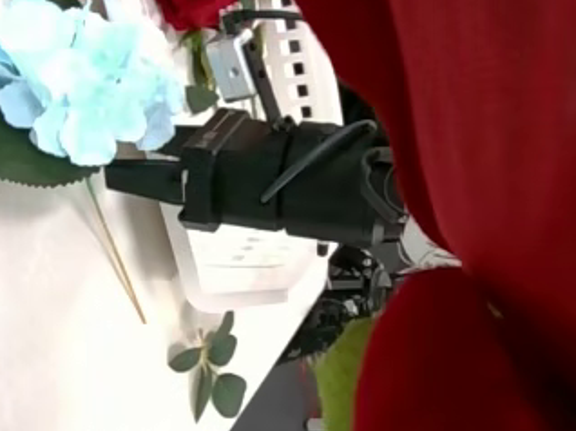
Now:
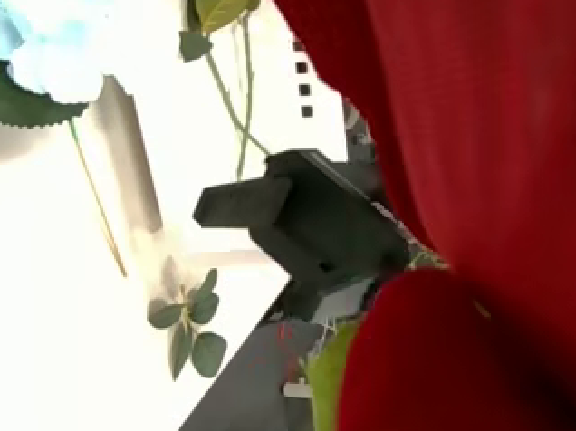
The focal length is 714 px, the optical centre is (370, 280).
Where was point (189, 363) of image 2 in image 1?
[210, 404]
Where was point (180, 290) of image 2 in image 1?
[198, 333]
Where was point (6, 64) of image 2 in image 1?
[29, 131]
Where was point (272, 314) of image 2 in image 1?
[290, 351]
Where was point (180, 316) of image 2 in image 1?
[199, 358]
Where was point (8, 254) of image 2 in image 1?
[33, 308]
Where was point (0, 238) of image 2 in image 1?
[26, 293]
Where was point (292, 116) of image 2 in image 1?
hidden
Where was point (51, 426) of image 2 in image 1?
out of view
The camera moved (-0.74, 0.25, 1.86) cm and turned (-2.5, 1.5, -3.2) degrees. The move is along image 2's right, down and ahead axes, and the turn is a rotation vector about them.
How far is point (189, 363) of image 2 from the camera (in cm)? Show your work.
In image 1: (210, 404)
Lens distortion: small
Corrected for the turn = (210, 404) rotated by (2.5, -1.5, 3.2) degrees = (186, 363)
Disparity in x = 186 - 189 = -3 px, too small to triangulate
Depth by eye ≈ 72.4 cm
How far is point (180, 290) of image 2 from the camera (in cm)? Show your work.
In image 1: (198, 333)
Lens distortion: small
Corrected for the turn = (198, 333) rotated by (2.5, -1.5, 3.2) degrees = (177, 292)
Disparity in x = 177 - 180 = -3 px, too small to triangulate
Depth by eye ≈ 70.0 cm
